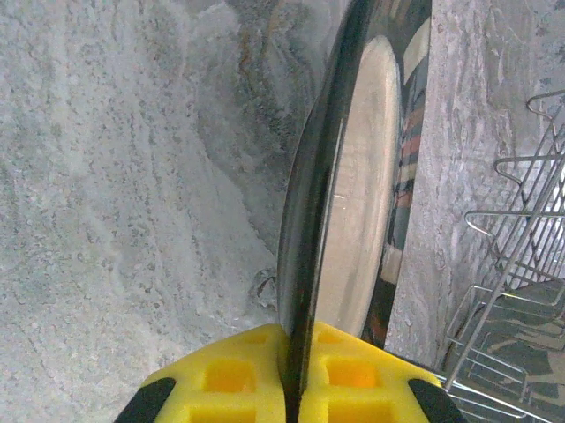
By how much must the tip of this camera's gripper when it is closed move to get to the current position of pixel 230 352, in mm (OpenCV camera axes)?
(-13, -5, -20)

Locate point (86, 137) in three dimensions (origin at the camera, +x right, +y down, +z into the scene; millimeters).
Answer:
(-73, -27, 125)

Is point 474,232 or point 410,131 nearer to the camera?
point 410,131

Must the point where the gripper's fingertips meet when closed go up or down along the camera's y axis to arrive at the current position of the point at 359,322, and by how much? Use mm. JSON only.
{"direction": "down", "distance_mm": 32}

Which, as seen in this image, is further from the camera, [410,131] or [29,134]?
[410,131]

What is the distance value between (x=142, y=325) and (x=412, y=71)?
184 mm

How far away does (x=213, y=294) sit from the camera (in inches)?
6.57

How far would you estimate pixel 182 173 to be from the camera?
0.490ft

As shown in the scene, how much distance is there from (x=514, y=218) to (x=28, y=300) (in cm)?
47.2

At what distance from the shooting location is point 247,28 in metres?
0.160

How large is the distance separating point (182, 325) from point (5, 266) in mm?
72

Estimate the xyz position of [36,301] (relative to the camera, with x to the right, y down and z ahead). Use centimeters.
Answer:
(-8.9, 3.2, 12.2)

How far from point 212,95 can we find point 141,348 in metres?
0.115

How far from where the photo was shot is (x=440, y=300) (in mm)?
320

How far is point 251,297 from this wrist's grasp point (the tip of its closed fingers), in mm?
91

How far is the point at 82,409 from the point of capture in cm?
13.6

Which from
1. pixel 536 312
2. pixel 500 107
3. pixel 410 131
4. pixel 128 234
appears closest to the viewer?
pixel 128 234

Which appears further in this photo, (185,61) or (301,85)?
(301,85)

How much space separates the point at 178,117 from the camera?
14.5 centimetres

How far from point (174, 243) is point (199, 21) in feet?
0.314

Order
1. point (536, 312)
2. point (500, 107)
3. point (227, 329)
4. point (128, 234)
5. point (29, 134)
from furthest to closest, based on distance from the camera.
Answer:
1. point (500, 107)
2. point (536, 312)
3. point (227, 329)
4. point (128, 234)
5. point (29, 134)

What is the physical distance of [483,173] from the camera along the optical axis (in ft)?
1.132

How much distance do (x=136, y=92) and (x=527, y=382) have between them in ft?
1.203

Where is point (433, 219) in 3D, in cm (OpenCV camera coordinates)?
(12.5, 0.7, 29.3)

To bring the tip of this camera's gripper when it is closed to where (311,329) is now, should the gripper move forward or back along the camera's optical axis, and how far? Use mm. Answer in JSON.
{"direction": "back", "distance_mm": 27}

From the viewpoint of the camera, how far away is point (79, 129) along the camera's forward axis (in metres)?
0.123

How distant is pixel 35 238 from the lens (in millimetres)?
119
